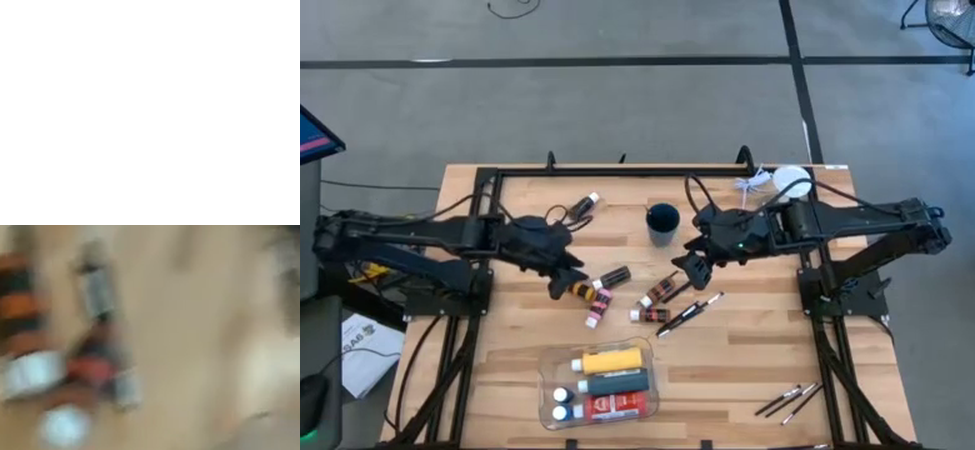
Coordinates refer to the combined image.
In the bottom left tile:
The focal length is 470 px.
**Question:** Which lies at the greater depth: the tubes located at x=22, y=323 or the spot at x=241, y=306?
**Answer:** The spot at x=241, y=306.

**Question:** Let me know the depth of the spot at x=2, y=237. Answer in cm.
**Answer:** Approximately 37.5 cm.

**Question:** Q: distance between the spot at x=107, y=323 and the tubes located at x=22, y=323? Answer in cm.
**Answer:** Approximately 10.3 cm.

**Question:** Could you estimate how much farther the spot at x=107, y=323 is from the camera than the spot at x=0, y=300? Answer in cm.
**Answer:** Approximately 8.4 cm.

**Question:** I want to know how far the spot at x=241, y=306 is from the spot at x=2, y=237. Answer in cm.
**Answer:** Approximately 27.2 cm.

